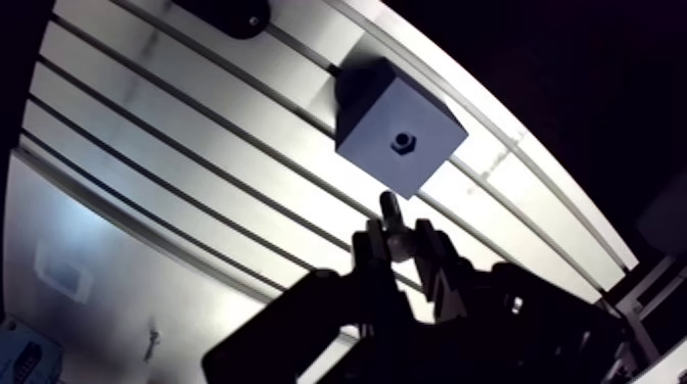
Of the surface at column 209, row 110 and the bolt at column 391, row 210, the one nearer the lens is the bolt at column 391, row 210.
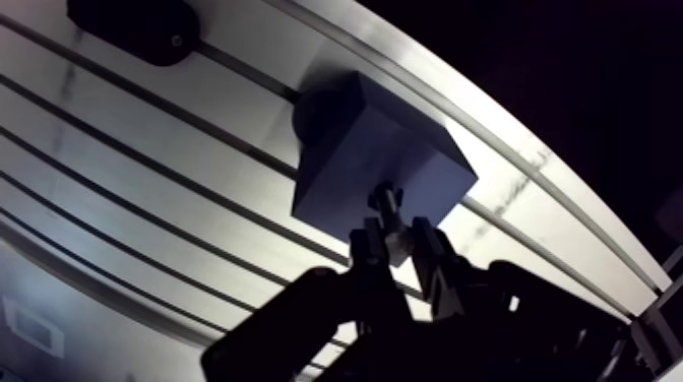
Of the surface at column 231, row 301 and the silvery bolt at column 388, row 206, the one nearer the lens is the silvery bolt at column 388, row 206.
